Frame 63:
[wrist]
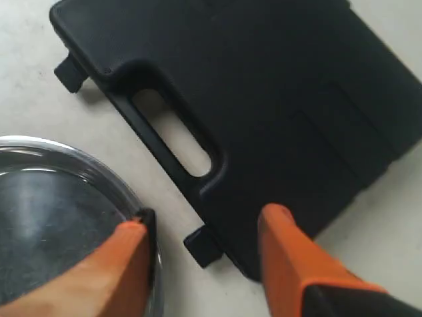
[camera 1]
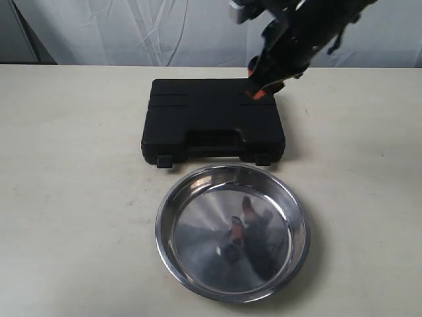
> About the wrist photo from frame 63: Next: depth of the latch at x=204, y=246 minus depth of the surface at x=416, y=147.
-0.057 m
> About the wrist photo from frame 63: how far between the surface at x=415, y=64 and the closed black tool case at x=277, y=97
0.174 m
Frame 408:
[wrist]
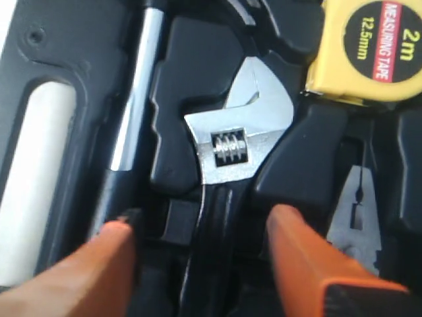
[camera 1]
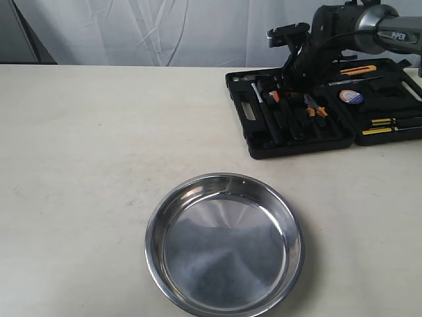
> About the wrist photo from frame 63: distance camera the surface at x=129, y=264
0.084 m
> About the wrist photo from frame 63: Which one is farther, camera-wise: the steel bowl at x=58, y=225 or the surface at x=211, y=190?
the steel bowl at x=58, y=225
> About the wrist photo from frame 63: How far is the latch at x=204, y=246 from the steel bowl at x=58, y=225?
0.127 m
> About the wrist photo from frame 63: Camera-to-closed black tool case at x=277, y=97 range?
0.257 m
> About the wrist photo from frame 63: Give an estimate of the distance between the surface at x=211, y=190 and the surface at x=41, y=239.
0.156 m
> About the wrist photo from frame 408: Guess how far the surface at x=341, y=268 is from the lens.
0.078 m
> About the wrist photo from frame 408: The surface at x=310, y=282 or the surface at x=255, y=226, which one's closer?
the surface at x=310, y=282
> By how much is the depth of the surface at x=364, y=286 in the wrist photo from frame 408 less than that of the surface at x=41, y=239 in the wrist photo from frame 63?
0.215 m
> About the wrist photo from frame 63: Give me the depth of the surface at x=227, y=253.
0.254 m
